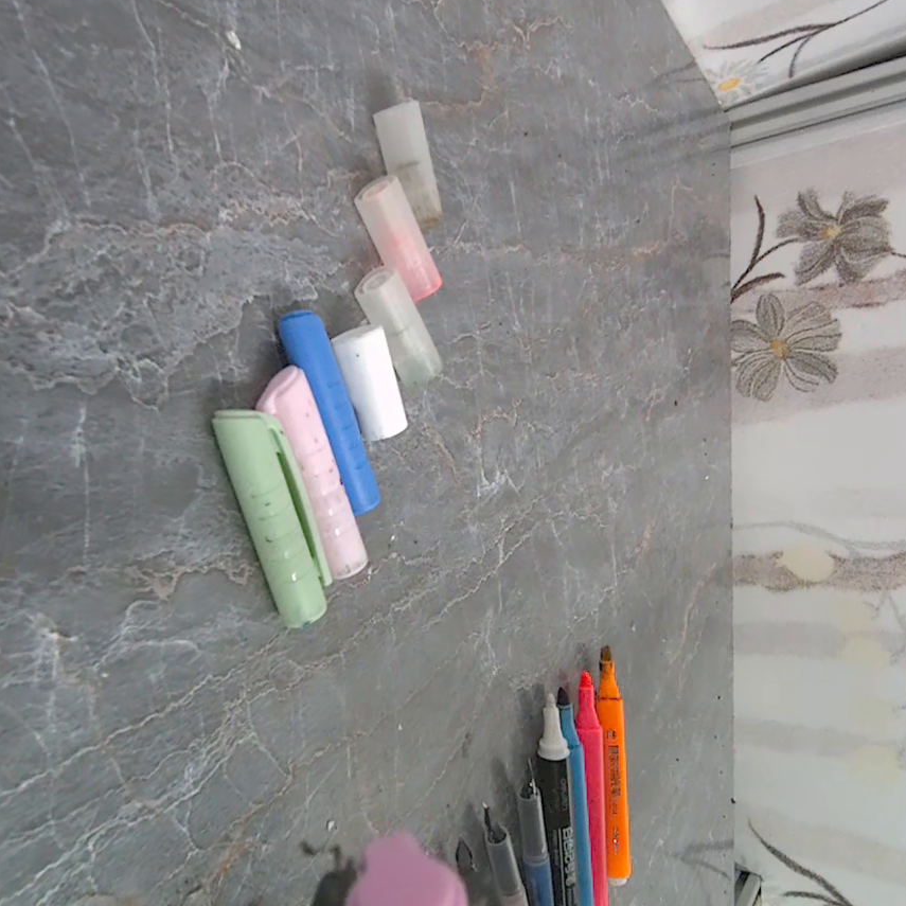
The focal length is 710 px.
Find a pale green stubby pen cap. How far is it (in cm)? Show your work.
Position in the image: (256, 451)
Endpoints: (241, 409), (316, 620)
Size in pixels = sqrt((316 - 241)^2 + (620 - 409)^2) = 224 px
True size ≈ 5.7 cm
Depth = focal length * true size / size in pixels = 710 * 5.7 / 224 = 18.1 cm
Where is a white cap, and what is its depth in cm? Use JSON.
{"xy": [362, 345], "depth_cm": 21.0}
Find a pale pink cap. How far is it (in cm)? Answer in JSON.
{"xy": [384, 205], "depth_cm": 22.2}
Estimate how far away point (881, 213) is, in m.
0.662
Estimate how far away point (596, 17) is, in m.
0.389
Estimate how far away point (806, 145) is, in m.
0.695
